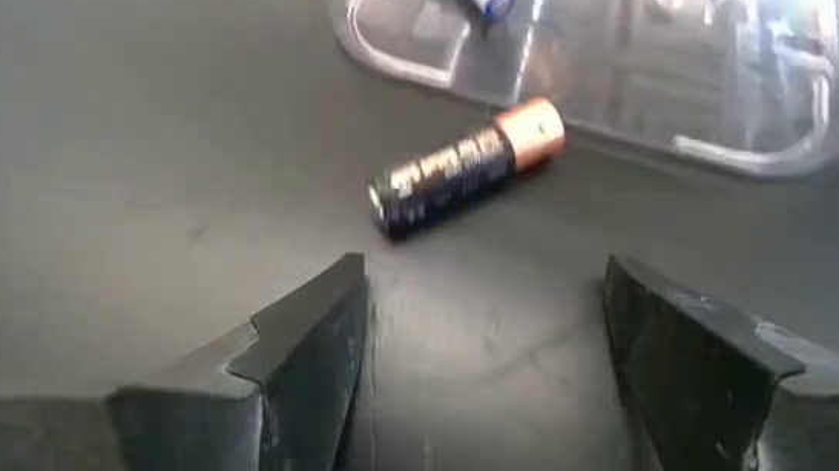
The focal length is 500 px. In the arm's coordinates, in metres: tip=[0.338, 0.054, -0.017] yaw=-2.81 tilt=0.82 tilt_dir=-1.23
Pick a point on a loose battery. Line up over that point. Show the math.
Loose battery: pixel (467, 169)
Going straight down, the gripper lands at: (478, 285)
Offset right in the picture ≈ -0.002 m
Offset up in the picture ≈ 0.025 m
Picture right, in the arm's axes = (cos(yaw), sin(yaw)) = (cos(-2.81), sin(-2.81)) = (-0.946, -0.326)
Picture up, in the arm's axes = (-sin(yaw), cos(yaw)) = (0.326, -0.946)
Move = offset right × picture right + offset up × picture up = -0.002 × (-0.946, -0.326) + 0.025 × (0.326, -0.946) = (0.010, -0.023) m
Goal = tip + move = (0.338, 0.054) + (0.010, -0.023) = (0.348, 0.031) m
Distance to move = √(0.010² + (-0.023)²) = 0.025 m
Lined up before the move (within 0.02 m)? 0.025 ≥ 0.02, so no
